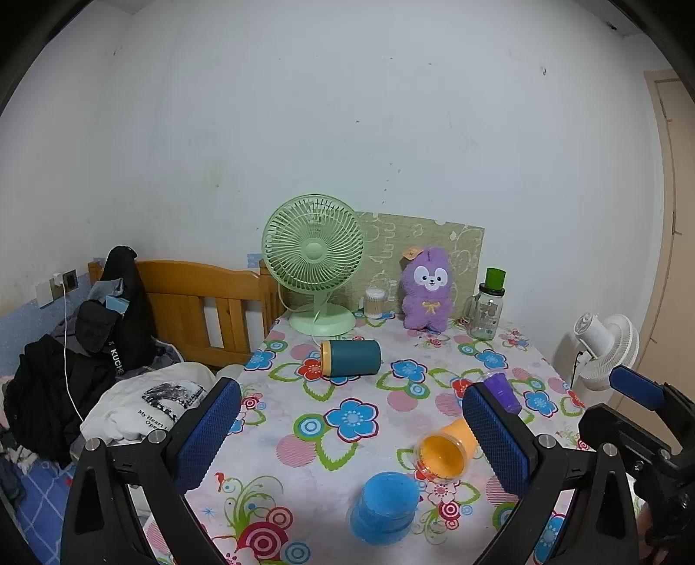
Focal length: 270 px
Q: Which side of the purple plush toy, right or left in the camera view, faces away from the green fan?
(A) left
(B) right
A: B
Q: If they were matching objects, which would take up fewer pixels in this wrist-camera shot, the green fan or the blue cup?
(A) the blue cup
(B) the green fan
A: B
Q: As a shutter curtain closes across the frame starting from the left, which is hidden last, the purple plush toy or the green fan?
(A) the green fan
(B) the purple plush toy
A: B
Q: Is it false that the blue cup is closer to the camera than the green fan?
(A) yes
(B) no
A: B
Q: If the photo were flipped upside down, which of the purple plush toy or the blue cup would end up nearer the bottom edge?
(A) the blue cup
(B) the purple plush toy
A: B
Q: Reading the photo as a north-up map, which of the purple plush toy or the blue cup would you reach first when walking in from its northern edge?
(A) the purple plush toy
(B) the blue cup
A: A
